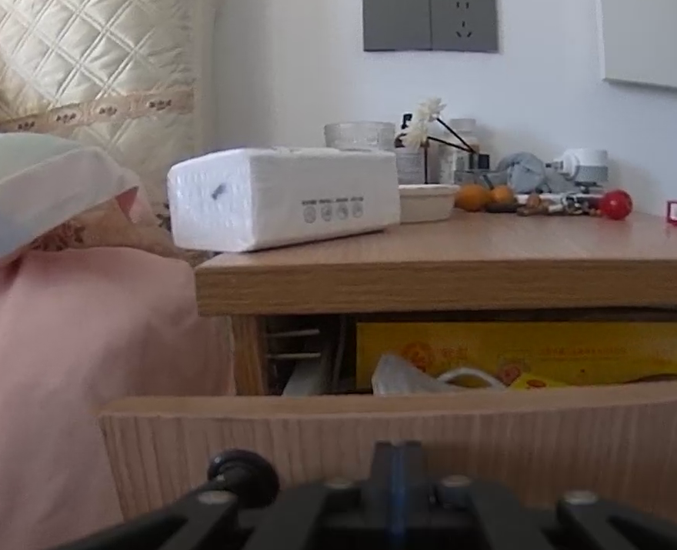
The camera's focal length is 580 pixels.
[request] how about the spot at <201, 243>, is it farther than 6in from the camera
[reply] yes
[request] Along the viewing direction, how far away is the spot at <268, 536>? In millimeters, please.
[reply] It's about 81mm away.
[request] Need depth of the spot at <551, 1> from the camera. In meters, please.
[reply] It's roughly 0.655m from the lens.
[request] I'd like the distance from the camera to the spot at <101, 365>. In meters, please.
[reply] Its depth is about 0.328m.
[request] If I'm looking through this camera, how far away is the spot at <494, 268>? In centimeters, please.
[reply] Roughly 26.6cm from the viewpoint.
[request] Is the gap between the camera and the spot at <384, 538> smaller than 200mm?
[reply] yes
